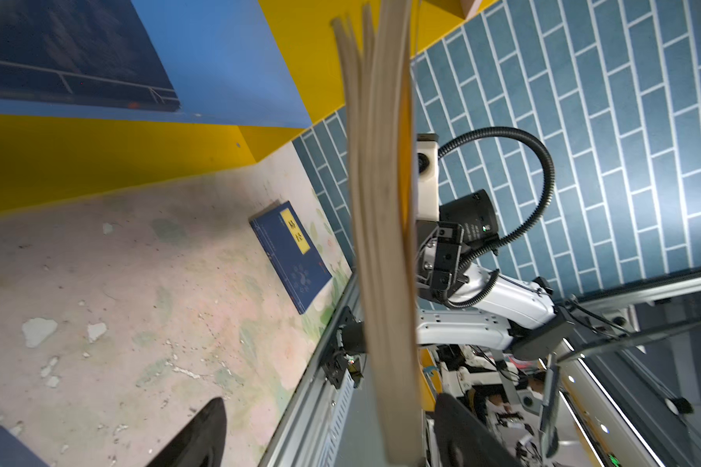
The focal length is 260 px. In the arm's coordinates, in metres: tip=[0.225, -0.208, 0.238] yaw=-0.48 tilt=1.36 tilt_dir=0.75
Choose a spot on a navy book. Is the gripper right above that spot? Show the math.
Navy book: pixel (294, 255)
Going straight down, the gripper lands at: (55, 456)
Error right in the image ≈ 0.208 m
Error up in the image ≈ 0.316 m
Image right, in the arm's axes = (cos(yaw), sin(yaw)) = (cos(-0.48), sin(-0.48)) = (0.887, -0.462)
Image up, in the arm's axes = (-sin(yaw), cos(yaw)) = (0.462, 0.887)
Move = error right × image right + error up × image up = 0.208 × (0.887, -0.462) + 0.316 × (0.462, 0.887) = (0.330, 0.184) m
New position = tip + move = (0.225, -0.208) + (0.330, 0.184) = (0.555, -0.024) m
Distance to move = √(0.330² + 0.184²) = 0.378 m
Lined up (within 0.02 m)? 0.378 ≥ 0.02, so no
